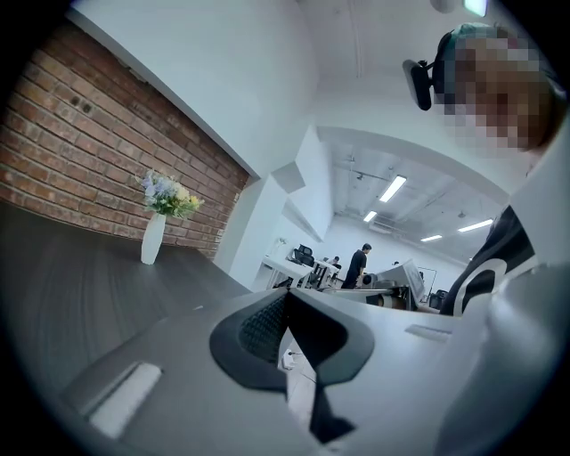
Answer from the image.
[request] Compare the depth of point column 191, row 242 and point column 263, row 250. Which is farther?
[reply] point column 263, row 250
[request] Does point column 314, row 114 lie farther from the camera than point column 225, row 308? (Y/N)
[reply] Y
[request] How far does point column 337, row 157 lie from the point of view of this shot?
[reply] 2.47 metres
[request] For the log: distance between point column 337, row 157 and point column 191, row 242?
[reply] 2.79 metres
